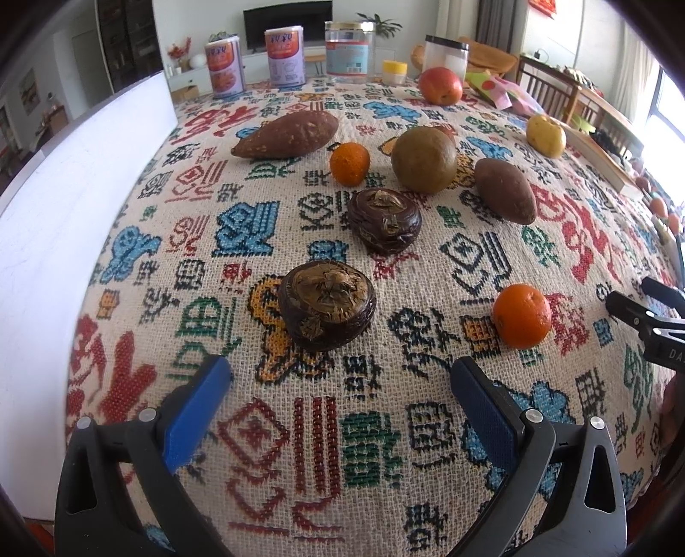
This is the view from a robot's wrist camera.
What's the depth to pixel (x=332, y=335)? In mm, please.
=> 105
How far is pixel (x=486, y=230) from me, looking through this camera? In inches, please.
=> 6
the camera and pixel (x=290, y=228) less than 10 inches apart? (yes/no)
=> Yes.
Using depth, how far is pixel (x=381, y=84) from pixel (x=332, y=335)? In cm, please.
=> 48
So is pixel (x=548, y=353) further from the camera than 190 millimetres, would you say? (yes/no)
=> No.
